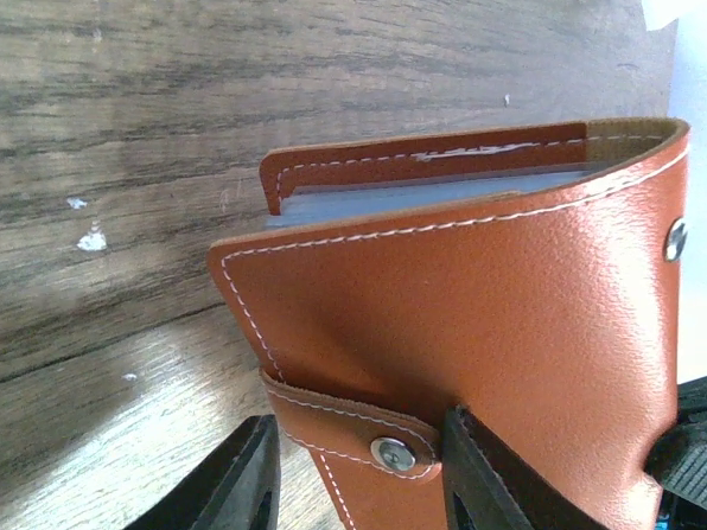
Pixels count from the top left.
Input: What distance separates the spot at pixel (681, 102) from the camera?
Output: 21.9in.
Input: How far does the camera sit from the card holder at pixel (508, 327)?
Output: 3.0in.
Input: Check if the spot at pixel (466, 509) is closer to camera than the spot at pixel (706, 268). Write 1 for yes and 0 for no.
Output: 1
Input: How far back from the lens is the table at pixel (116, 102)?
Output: 3.6in.
